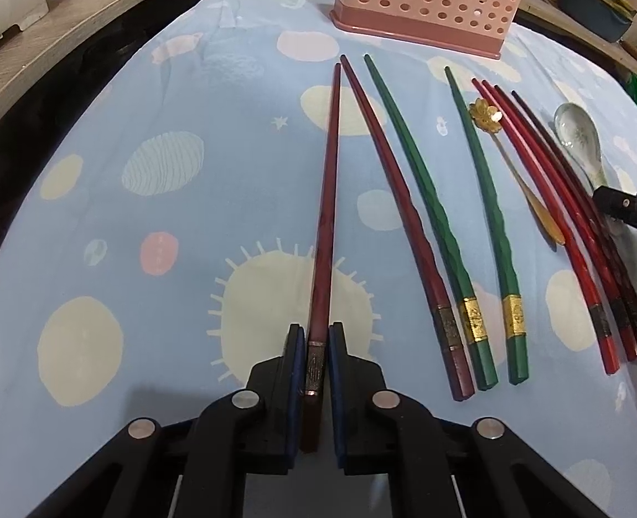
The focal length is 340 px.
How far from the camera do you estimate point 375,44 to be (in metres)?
0.247

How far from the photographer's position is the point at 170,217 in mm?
146

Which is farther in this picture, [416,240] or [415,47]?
[415,47]

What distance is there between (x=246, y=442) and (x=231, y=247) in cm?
9.1

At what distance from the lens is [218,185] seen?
0.518ft

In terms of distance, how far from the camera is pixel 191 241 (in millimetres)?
141

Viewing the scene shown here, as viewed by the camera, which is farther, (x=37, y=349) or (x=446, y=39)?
(x=446, y=39)

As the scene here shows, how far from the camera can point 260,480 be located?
99 millimetres

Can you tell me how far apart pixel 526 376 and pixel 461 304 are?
45 mm

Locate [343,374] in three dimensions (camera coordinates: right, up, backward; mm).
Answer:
(7, -31, -89)

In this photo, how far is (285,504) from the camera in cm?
9.6

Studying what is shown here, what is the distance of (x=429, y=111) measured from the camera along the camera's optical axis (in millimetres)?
205

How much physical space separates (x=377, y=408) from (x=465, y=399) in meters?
0.066

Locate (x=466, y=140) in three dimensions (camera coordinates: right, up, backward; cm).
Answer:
(9.5, 7.5, -19.5)

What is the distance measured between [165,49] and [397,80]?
0.191 m

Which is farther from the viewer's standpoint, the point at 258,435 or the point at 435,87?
the point at 435,87

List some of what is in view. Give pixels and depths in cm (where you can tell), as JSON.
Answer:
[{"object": "dark red chopstick", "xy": [327, 196], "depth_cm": 16.0}, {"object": "wooden counter", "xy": [10, 69]}]

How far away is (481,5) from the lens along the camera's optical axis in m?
0.231
